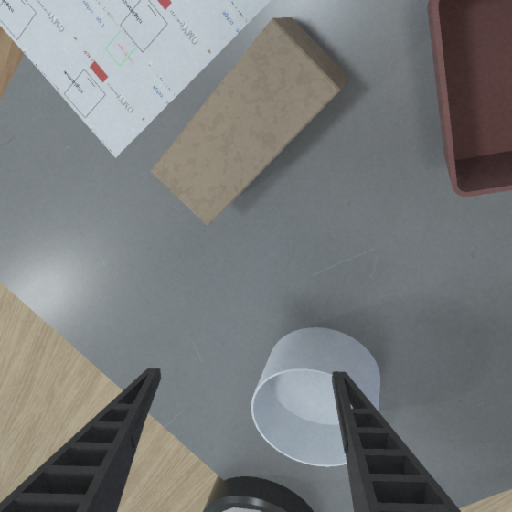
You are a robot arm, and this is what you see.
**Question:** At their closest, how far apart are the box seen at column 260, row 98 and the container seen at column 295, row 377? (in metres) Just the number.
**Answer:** 0.087

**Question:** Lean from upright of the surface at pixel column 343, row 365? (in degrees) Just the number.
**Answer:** 0

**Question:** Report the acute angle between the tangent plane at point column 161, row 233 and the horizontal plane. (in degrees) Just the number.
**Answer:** 0

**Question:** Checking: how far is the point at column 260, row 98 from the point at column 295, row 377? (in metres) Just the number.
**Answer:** 0.171

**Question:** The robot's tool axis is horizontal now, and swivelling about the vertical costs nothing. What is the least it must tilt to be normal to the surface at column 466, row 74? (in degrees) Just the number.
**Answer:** 90

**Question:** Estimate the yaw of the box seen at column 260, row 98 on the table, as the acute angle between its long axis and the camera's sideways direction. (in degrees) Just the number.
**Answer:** 48

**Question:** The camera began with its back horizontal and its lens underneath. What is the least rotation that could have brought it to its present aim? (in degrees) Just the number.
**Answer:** 31

